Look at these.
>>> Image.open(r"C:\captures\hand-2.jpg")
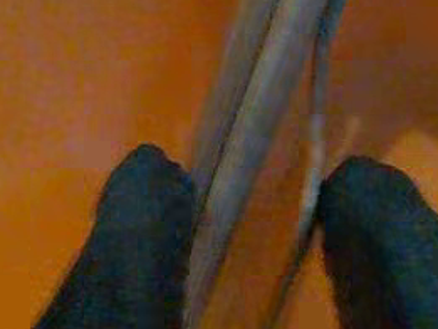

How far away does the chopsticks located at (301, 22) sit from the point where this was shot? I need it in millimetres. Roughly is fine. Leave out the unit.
90
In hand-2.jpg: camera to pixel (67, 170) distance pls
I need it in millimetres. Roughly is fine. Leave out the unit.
142
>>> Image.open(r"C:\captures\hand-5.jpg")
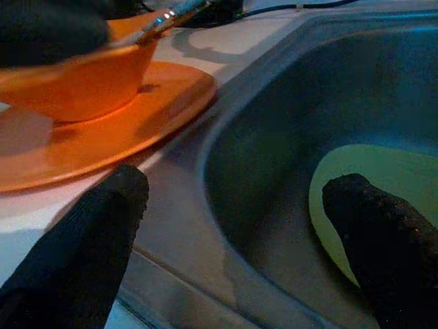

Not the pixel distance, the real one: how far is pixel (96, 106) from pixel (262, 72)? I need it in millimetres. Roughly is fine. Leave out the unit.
162
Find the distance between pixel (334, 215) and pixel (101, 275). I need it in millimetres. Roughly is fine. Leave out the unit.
76
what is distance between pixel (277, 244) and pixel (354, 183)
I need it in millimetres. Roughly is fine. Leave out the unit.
223
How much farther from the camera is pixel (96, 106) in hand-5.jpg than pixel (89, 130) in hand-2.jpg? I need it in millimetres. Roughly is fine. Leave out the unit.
97
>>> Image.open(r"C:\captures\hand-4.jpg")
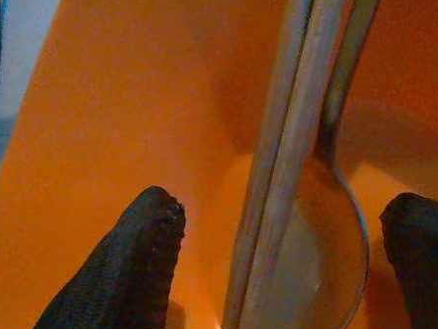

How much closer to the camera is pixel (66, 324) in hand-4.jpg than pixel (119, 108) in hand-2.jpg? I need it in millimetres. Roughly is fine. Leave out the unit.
80
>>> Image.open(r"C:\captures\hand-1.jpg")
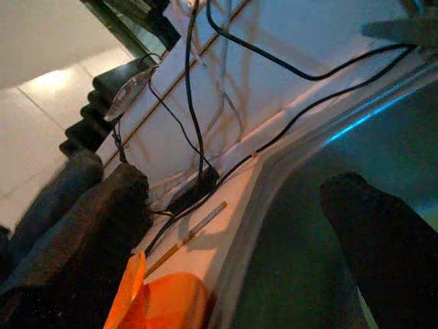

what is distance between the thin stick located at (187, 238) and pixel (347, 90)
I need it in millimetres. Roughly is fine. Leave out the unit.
338
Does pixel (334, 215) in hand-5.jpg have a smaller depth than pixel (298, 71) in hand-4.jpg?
no
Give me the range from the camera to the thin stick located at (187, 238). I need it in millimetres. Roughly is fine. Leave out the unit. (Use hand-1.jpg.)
450
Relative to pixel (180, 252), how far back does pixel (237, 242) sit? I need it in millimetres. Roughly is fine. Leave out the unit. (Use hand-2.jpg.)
29
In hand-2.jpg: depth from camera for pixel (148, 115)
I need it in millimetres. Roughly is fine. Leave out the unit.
143
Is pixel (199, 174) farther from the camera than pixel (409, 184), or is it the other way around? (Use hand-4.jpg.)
pixel (199, 174)
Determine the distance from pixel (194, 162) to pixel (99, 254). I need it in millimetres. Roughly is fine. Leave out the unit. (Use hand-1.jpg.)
522
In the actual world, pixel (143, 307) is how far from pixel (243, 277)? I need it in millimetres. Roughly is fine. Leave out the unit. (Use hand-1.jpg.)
116
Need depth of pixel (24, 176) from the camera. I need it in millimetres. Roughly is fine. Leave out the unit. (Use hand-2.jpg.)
140
